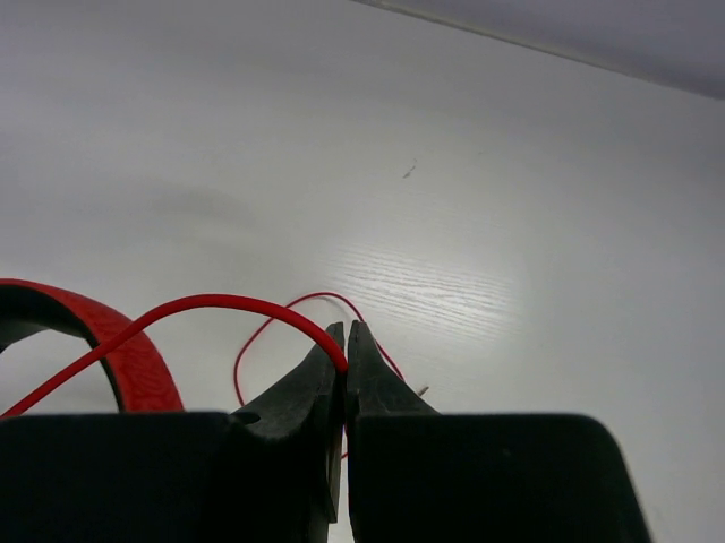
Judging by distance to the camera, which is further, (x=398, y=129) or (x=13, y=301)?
(x=398, y=129)

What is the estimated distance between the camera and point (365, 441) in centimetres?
3.2

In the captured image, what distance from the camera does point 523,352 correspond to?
43.4 cm

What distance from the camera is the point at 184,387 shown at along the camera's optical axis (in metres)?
0.398

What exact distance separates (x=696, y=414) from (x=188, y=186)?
54.9 cm

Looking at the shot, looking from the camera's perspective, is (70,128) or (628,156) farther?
(628,156)

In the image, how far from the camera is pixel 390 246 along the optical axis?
1.456 feet

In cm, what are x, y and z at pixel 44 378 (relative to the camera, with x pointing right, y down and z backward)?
(-28.1, 9.1, -38.8)

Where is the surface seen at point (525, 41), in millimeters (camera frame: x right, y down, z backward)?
(186, -271, -514)

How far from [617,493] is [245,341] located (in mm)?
405

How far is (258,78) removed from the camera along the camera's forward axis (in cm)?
46.9

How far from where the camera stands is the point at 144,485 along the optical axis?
0.030 m

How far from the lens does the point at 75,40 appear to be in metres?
0.457

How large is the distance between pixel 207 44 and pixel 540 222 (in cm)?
39.9

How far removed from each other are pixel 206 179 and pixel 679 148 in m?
0.520

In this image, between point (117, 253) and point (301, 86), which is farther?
point (301, 86)

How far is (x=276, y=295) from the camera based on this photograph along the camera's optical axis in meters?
0.423
